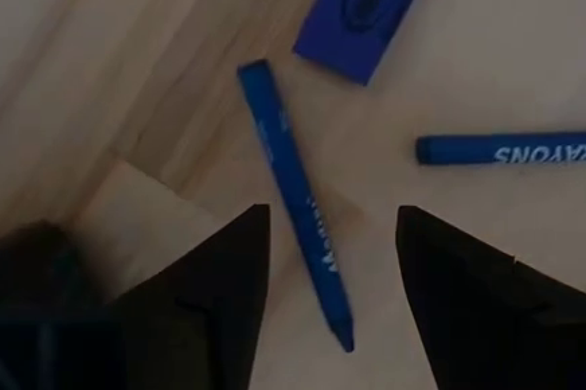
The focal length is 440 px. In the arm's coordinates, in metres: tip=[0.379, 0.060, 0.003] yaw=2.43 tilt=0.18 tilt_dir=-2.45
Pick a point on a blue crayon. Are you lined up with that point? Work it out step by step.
Blue crayon: at (297, 199)
Where the gripper would land: (335, 213)
Offset right in the image ≈ -0.011 m
Offset up in the image ≈ 0.005 m
Image right, in the arm's axes = (cos(yaw), sin(yaw)) = (cos(2.43), sin(2.43)) = (-0.757, 0.653)
Image up, in the arm's axes = (-sin(yaw), cos(yaw)) = (-0.653, -0.757)
Move = offset right × image right + offset up × image up = -0.011 × (-0.757, 0.653) + 0.005 × (-0.653, -0.757) = (0.005, -0.011) m
New position = tip + move = (0.379, 0.060) + (0.005, -0.011) = (0.384, 0.049) m
Distance to move = √(0.005² + (-0.011)²) = 0.012 m
Lined up (within 0.02 m)? 0.012 < 0.02, so yes
